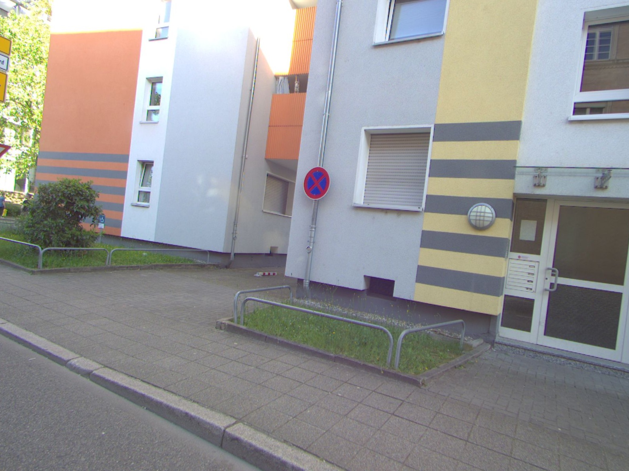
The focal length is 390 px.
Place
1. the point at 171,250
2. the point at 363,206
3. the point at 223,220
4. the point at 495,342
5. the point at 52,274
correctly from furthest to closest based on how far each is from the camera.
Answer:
the point at 171,250 > the point at 223,220 > the point at 52,274 > the point at 363,206 > the point at 495,342

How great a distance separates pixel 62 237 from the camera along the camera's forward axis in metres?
9.24

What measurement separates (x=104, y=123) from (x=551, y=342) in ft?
50.3

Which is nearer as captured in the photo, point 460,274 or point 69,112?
point 460,274

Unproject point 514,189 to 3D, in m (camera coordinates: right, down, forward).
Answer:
(2.92, -0.64, 5.65)

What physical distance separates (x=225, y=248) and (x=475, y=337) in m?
8.05

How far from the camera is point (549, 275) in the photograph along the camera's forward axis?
570 centimetres

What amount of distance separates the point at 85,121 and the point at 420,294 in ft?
47.9

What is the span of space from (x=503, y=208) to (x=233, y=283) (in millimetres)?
6357

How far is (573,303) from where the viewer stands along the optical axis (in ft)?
17.9

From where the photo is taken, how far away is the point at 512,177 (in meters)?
5.63

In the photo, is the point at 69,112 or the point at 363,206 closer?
the point at 363,206

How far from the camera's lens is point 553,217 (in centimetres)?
574

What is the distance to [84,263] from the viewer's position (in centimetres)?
899

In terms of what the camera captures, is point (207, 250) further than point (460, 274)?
Yes

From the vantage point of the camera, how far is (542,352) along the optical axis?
5.42 meters

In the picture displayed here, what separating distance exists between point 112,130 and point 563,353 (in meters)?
15.0

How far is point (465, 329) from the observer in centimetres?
595

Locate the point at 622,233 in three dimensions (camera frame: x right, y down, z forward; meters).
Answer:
(5.36, -0.03, 6.70)

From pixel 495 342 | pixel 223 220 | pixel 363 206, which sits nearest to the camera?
pixel 495 342

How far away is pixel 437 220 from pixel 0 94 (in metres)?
11.2

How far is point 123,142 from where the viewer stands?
14.1 metres

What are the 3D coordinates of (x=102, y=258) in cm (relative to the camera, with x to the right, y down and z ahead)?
(-530, 56, 974)
